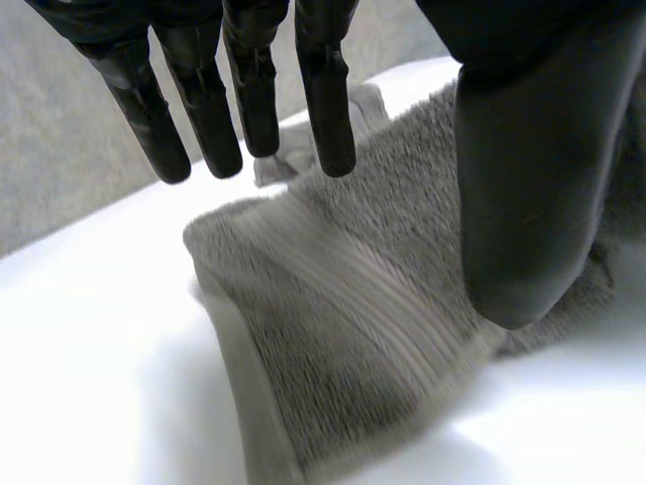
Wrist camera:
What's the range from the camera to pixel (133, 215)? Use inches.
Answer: roughly 20.5 in
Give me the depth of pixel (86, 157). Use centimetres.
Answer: roughly 58.0 cm
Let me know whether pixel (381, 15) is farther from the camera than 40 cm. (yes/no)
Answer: yes
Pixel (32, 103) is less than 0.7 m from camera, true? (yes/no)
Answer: yes
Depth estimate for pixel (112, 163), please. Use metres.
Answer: roughly 0.604 m
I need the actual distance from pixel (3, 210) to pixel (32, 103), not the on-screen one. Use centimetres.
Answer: roughly 14.9 cm
